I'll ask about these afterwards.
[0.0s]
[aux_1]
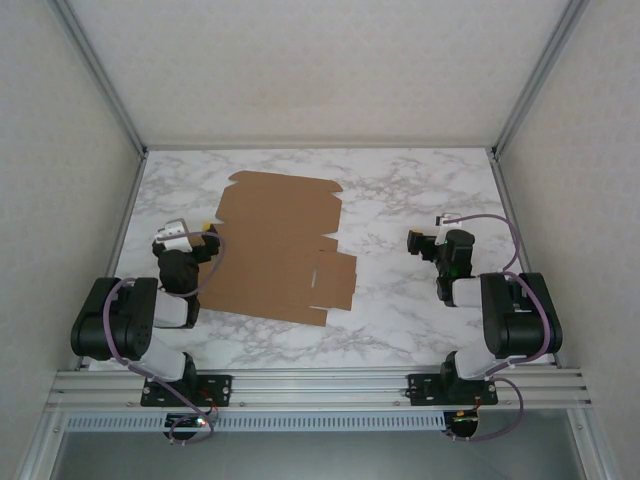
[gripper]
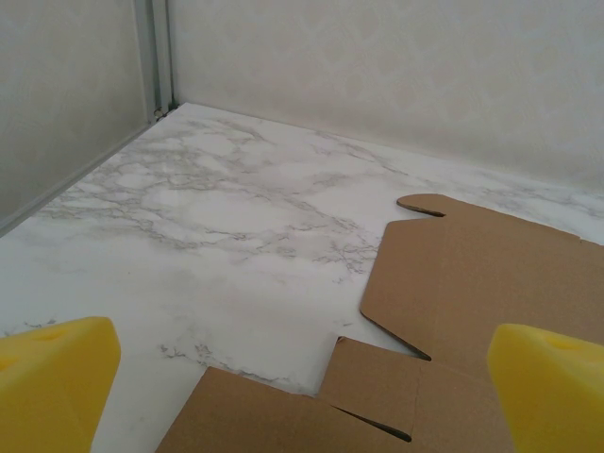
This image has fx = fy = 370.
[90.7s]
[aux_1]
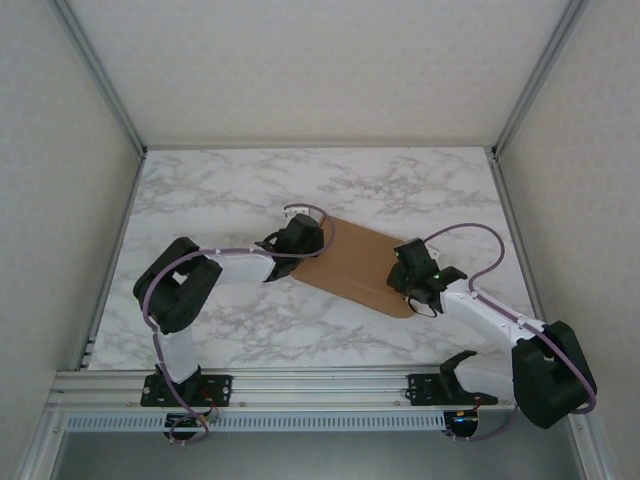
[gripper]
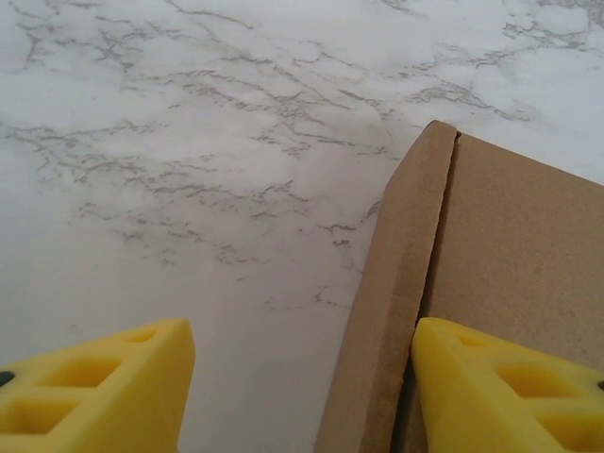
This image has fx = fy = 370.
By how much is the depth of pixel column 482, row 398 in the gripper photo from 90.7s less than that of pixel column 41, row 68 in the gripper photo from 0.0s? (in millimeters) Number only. 251
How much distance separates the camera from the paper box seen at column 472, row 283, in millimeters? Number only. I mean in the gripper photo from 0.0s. 281
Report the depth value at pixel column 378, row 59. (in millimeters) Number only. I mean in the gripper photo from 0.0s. 429
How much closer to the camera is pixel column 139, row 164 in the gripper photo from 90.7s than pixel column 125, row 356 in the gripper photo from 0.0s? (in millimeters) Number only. 47
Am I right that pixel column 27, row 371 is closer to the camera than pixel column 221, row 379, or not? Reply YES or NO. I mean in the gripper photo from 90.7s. YES
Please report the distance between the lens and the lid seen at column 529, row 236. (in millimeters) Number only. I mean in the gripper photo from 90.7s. 114
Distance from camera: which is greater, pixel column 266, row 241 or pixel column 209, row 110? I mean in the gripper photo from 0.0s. pixel column 209, row 110
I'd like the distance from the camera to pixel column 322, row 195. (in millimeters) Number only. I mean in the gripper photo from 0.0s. 347
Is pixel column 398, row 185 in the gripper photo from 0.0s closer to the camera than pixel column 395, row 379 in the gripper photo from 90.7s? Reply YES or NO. NO
